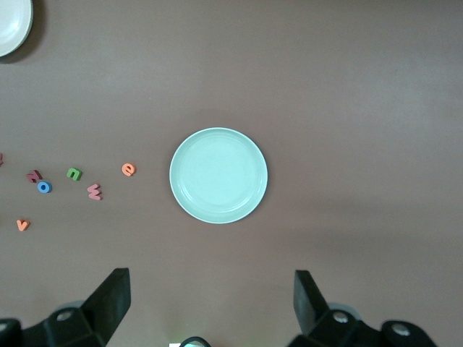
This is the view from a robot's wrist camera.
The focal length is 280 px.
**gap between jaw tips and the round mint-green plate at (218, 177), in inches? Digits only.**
16.9

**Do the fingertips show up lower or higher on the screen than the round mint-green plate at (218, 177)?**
lower

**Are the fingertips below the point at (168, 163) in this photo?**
yes

